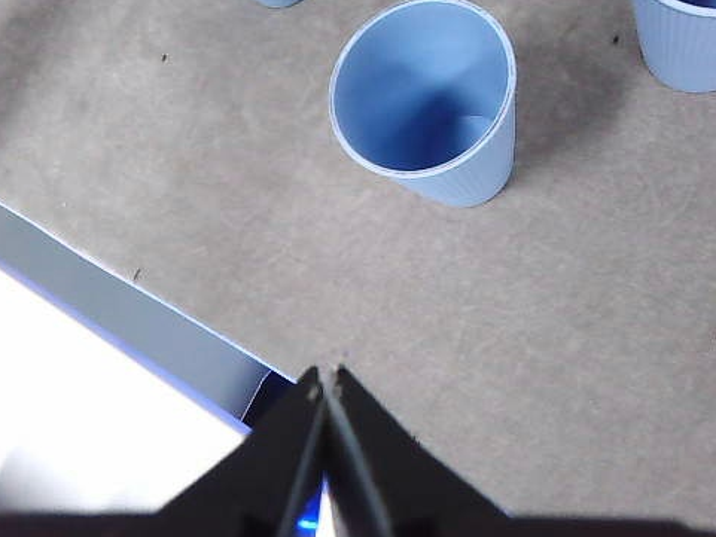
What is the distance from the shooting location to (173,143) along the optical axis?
0.465 m

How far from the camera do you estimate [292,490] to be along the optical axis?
87 millimetres

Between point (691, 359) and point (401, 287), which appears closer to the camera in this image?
point (691, 359)

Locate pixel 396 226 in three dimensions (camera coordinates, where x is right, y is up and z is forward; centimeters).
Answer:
(2.3, 2.5, 40.0)

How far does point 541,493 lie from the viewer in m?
0.350

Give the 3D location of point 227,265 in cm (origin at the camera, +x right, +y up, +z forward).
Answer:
(-8.6, 0.2, 43.5)

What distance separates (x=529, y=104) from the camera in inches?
15.17

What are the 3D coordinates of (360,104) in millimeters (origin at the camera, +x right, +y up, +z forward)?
(1, 74, 301)

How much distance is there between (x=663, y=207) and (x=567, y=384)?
0.339ft

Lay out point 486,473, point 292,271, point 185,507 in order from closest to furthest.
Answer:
point 185,507
point 486,473
point 292,271

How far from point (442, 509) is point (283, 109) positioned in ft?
1.269

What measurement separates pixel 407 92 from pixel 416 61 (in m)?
0.021

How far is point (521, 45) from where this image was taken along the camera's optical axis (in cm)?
39.2

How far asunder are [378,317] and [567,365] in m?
0.106

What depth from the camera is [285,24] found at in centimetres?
45.0

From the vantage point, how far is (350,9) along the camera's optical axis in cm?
43.5

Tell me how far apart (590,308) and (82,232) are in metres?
0.346

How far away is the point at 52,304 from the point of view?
477 mm

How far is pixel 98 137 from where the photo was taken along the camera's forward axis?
0.488m

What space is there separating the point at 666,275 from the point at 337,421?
28.7 centimetres

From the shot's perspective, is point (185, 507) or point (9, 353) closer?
point (185, 507)

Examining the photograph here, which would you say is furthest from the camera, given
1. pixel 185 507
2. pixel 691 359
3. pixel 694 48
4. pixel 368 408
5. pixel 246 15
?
pixel 246 15

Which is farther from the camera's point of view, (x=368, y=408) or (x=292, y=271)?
(x=292, y=271)
